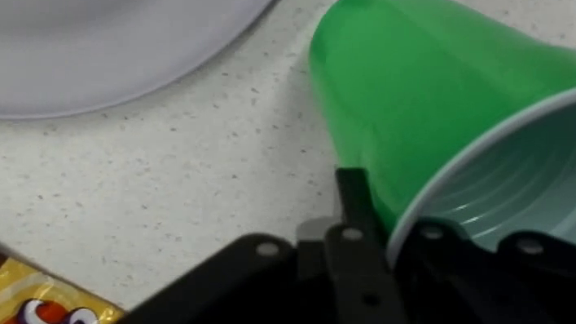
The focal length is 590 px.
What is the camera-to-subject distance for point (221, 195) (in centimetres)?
30.6

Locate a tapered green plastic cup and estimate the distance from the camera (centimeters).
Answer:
[472,89], 13.6 centimeters

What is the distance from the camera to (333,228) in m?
0.127

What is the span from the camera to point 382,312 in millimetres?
95

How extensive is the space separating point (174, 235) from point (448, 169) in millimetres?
215

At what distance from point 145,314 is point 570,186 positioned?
0.138m

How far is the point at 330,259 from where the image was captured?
11.3 centimetres

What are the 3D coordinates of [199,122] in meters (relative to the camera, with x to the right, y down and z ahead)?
(-0.043, -0.019, 0.281)

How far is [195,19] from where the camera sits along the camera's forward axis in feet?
0.796

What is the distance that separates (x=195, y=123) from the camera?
0.923 ft

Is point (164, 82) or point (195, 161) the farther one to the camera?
point (195, 161)

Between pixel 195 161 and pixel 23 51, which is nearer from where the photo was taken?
pixel 23 51

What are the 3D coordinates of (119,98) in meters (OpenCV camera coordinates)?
(-0.073, -0.027, 0.251)

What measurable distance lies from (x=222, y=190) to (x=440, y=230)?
18.4 cm

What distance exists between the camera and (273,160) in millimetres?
299

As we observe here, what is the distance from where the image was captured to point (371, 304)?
10.0 cm

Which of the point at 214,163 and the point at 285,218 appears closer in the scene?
the point at 214,163

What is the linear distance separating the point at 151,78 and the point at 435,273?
171 millimetres
